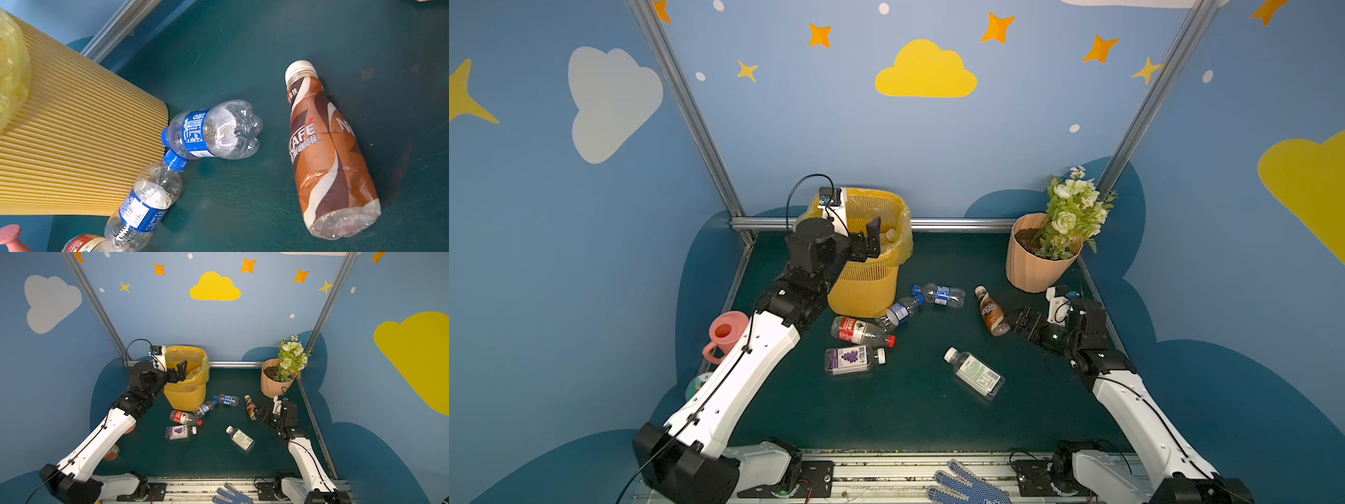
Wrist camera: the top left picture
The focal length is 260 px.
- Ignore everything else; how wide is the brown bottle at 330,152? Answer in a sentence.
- Width-wise, the brown bottle at 330,152 comes in at 5.4 centimetres.
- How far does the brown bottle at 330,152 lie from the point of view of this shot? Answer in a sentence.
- The estimated depth of the brown bottle at 330,152 from the camera is 19.5 centimetres.
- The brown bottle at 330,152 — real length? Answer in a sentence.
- The maximum extent of the brown bottle at 330,152 is roughly 16.7 centimetres.
